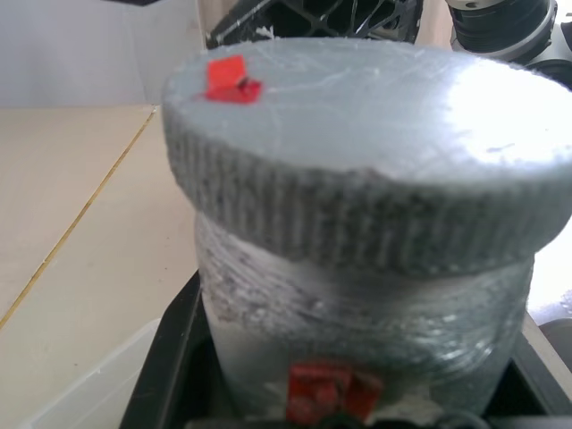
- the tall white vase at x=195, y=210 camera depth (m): Tall white vase not found
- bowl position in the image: Not in this picture
